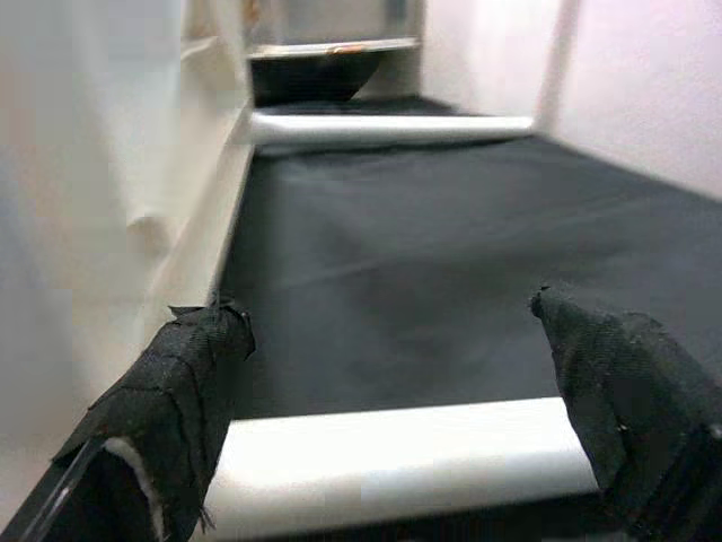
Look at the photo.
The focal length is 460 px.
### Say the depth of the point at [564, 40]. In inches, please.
approximately 26.1 inches

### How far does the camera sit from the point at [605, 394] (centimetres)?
approximately 7.8 centimetres

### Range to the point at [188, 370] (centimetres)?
approximately 7.1 centimetres

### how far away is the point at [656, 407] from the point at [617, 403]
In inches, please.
approximately 0.3 inches

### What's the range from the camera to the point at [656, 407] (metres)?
approximately 0.067 metres

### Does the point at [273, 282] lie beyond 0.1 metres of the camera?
yes

